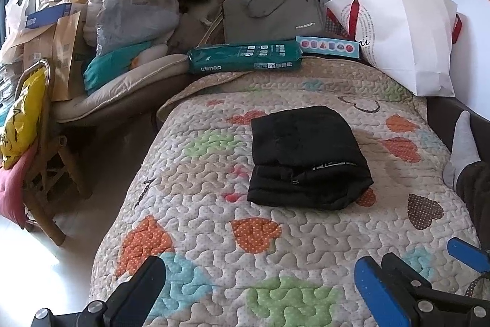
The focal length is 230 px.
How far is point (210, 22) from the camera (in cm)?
74.8
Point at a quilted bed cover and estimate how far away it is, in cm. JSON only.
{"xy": [291, 257], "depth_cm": 25.0}
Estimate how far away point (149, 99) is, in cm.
55.4
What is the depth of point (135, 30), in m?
0.53
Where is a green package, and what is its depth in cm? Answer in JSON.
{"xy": [246, 57], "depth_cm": 54.9}
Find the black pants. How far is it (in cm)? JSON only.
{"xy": [307, 158], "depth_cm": 29.1}
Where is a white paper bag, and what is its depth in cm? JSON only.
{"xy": [408, 37], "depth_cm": 39.7}
